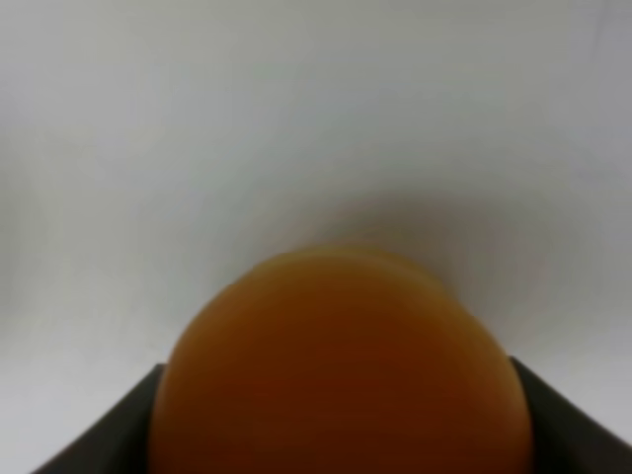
Please report the distance between the lens and point (x=398, y=391). 3.4 inches
Find the distance between point (x=120, y=399) and the camera. 4.5 inches
need distance point (x=120, y=399) to point (x=287, y=150) 2.5 inches
What's the straight distance from point (x=31, y=373) over to point (x=398, y=391)? 4.2 inches
Is it the case that point (x=126, y=62) lies farther from the camera than point (x=31, y=373)? nope
Depth estimate for point (x=372, y=161), please. 5.3 inches
Check which of point (x=322, y=329) and point (x=287, y=150) is farther from the camera. point (x=287, y=150)
